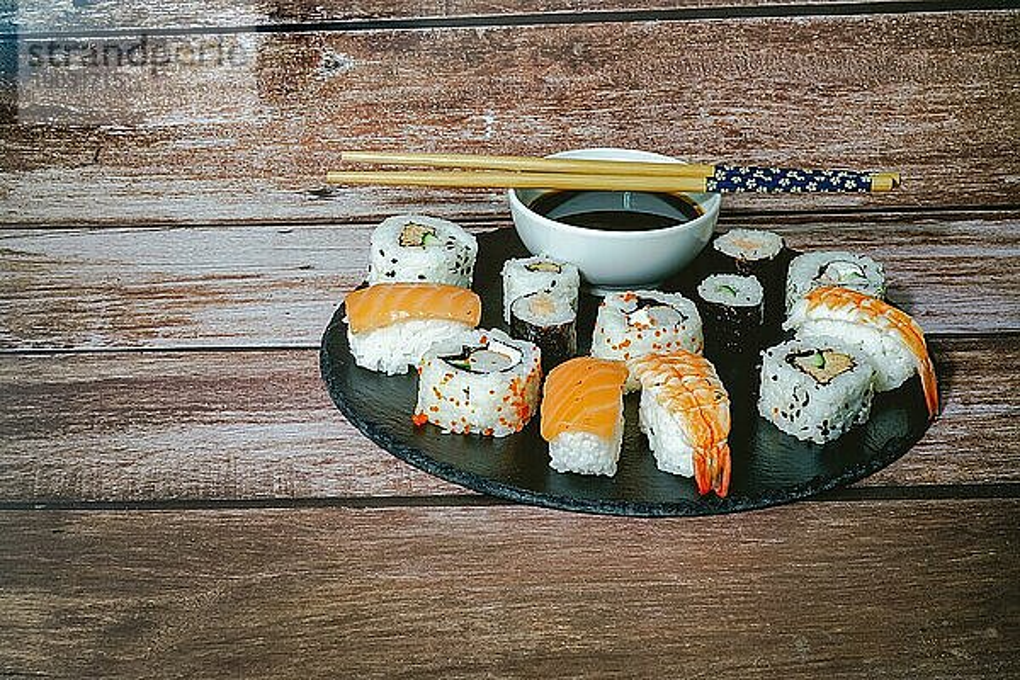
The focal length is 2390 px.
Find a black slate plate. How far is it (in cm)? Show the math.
Location: (636, 470)
Edge pixels: (330, 393), (901, 454)
Size in the image = √((901 - 330)² + (454 - 393)²) = 574 px
Physical size ≈ 20.8 cm
Depth = focal length · physical size / size in the image = 2390 · 20.8 / 574 = 86.6 cm
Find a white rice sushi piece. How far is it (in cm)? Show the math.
Location: (869, 335)
Edge pixels: (804, 298), (937, 386)
Size in the image = √((937 - 804)² + (386 - 298)²) = 159 px
Physical size ≈ 6.0 cm
Depth = focal length · physical size / size in the image = 2390 · 6.0 / 159 = 90.2 cm
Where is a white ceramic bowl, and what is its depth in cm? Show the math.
Location: (616, 245)
Edge pixels: (514, 225), (704, 245)
Size in the image = √((704 - 514)² + (245 - 225)²) = 191 px
Physical size ≈ 7.6 cm
Depth = focal length · physical size / size in the image = 2390 · 7.6 / 191 = 95.1 cm
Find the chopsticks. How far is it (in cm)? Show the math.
Location: (592, 172)
Edge pixels: (332, 172), (898, 182)
Size in the image = √((898 - 332)² + (182 - 172)²) = 566 px
Physical size ≈ 23.0 cm
Depth = focal length · physical size / size in the image = 2390 · 23.0 / 566 = 97.1 cm
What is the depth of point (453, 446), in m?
0.87
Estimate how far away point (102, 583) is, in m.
0.83
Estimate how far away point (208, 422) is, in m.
0.93
